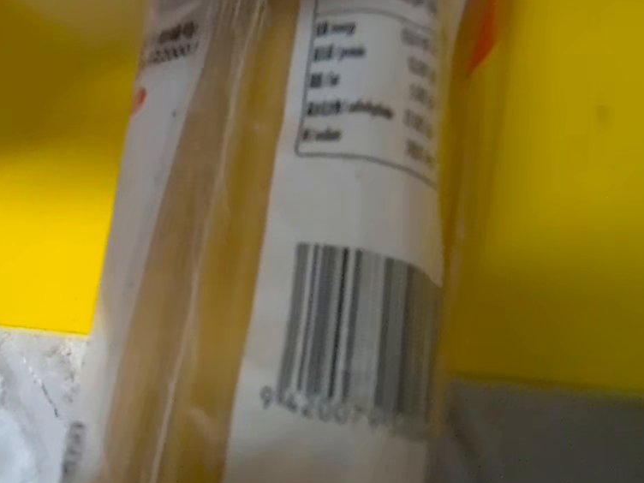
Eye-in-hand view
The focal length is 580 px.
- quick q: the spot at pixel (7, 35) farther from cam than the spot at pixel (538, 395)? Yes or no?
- yes
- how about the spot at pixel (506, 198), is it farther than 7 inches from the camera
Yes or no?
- no
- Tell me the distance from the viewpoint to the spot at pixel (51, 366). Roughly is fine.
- approximately 7 inches
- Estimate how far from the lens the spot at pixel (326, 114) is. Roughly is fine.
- approximately 3 inches
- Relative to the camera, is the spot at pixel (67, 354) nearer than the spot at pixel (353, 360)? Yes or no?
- no
